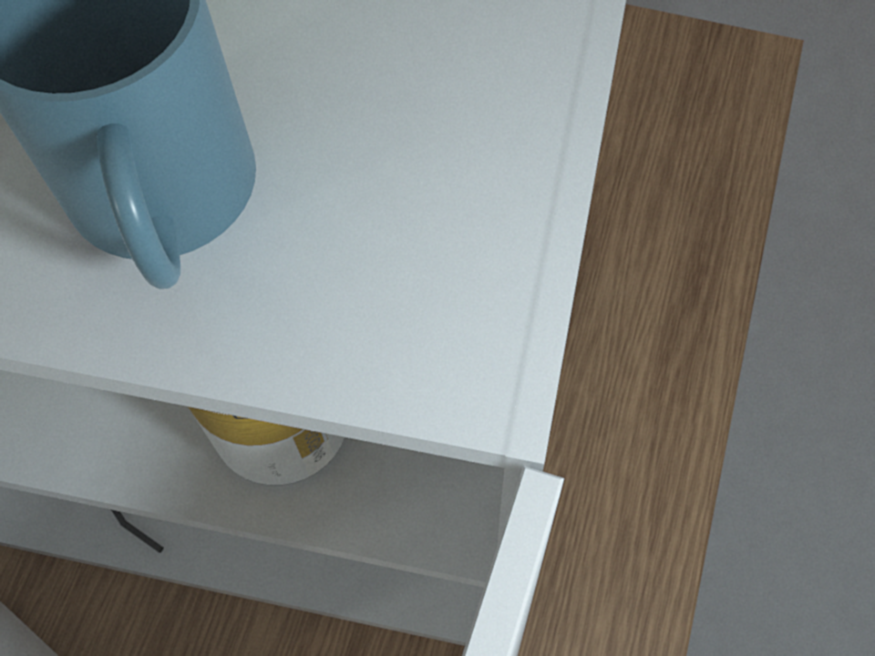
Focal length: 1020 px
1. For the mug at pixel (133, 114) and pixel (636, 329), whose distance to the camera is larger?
pixel (636, 329)
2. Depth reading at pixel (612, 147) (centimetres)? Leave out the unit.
88.7
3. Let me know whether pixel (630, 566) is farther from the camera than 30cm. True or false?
True
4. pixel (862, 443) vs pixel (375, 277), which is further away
pixel (862, 443)
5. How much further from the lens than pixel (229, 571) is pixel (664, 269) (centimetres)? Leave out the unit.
11.3
